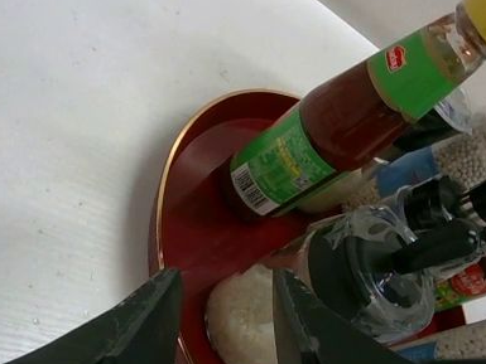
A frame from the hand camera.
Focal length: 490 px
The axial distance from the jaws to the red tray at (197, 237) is 11 cm.
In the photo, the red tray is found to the left of the gripper.
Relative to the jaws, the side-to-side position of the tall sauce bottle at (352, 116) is 6 cm right.
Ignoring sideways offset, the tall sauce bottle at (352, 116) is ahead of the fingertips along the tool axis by 12 cm.
